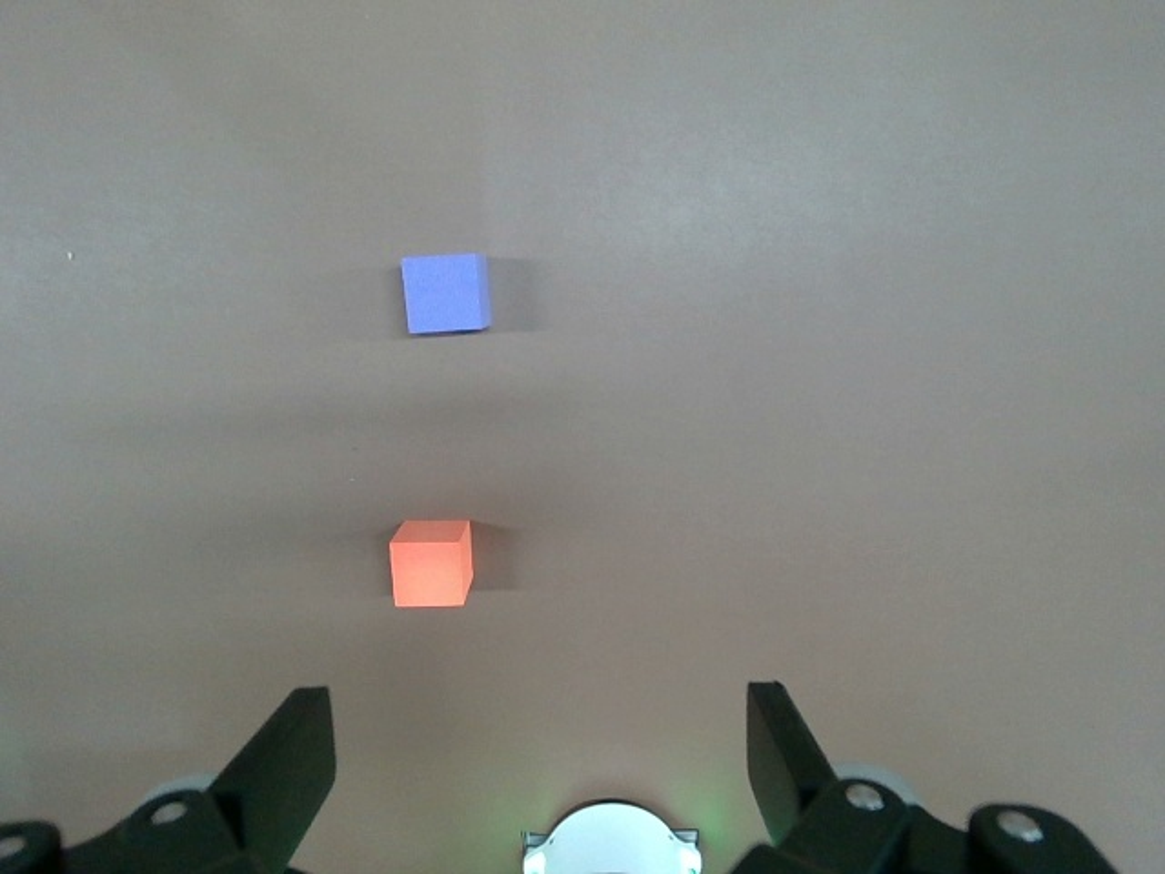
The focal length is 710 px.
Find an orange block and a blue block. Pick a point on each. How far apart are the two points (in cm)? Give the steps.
Orange block: pixel (430, 554), depth: about 61.8 cm
Blue block: pixel (446, 286), depth: about 56.9 cm
Offset across the image: about 22.6 cm
Depth offset = 61.8 - 56.9 = 4.9 cm
Straight-line distance = sqrt(offset across the image^2 + depth offset^2) = sqrt(22.6^2 + 4.9^2) = 23.1 cm
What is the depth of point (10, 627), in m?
0.70
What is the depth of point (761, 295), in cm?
61.7
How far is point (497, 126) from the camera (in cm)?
58.8
